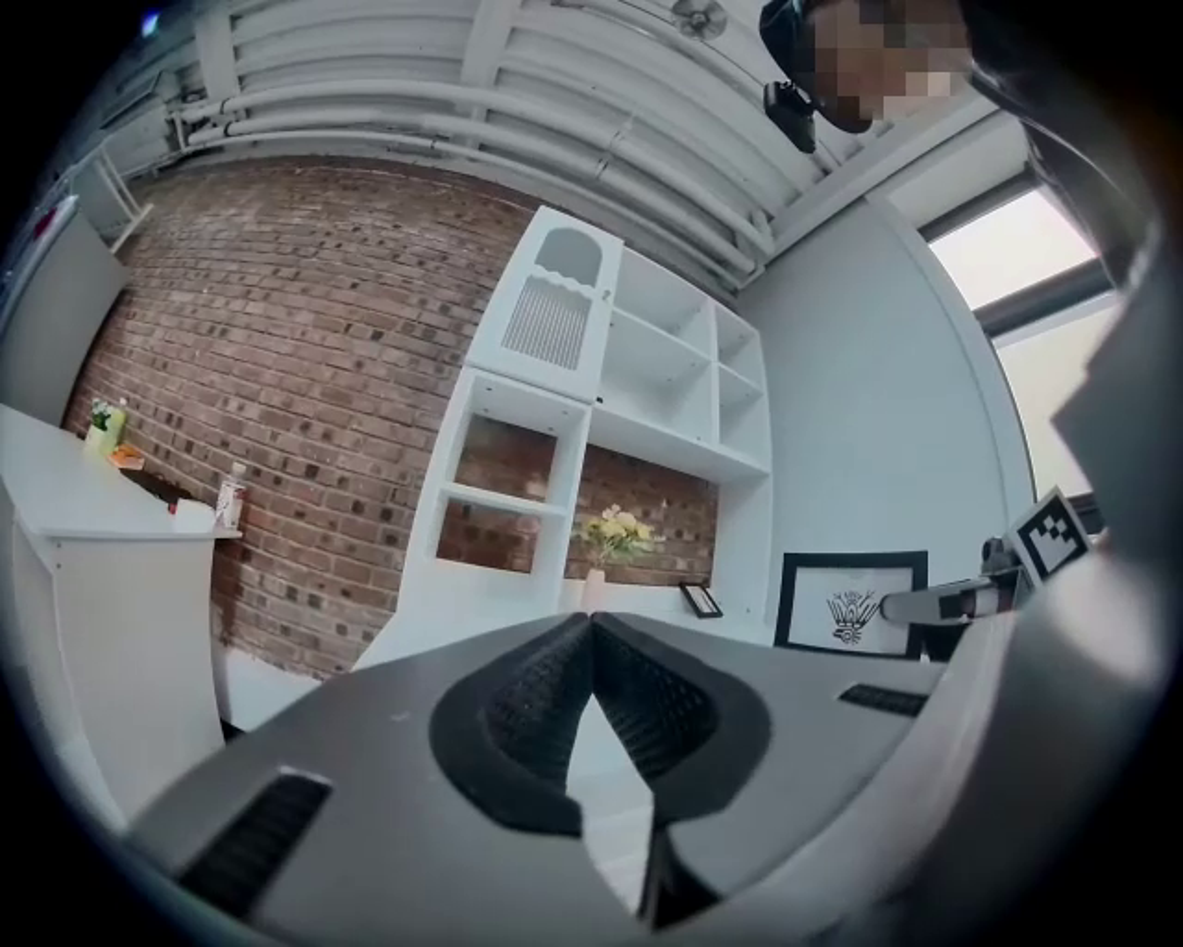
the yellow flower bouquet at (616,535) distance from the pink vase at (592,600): 17.9 cm
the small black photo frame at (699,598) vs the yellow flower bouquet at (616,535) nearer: The yellow flower bouquet
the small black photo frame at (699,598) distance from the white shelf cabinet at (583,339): 87.9 cm
